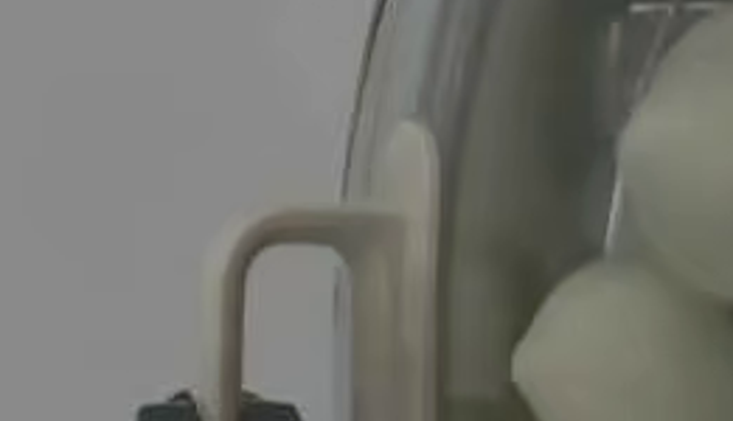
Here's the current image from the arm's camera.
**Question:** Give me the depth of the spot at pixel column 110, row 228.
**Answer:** 0.520 m

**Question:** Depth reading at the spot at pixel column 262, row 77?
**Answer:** 0.535 m

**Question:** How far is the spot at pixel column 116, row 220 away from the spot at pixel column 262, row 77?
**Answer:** 0.119 m

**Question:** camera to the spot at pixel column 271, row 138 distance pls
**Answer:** 0.538 m

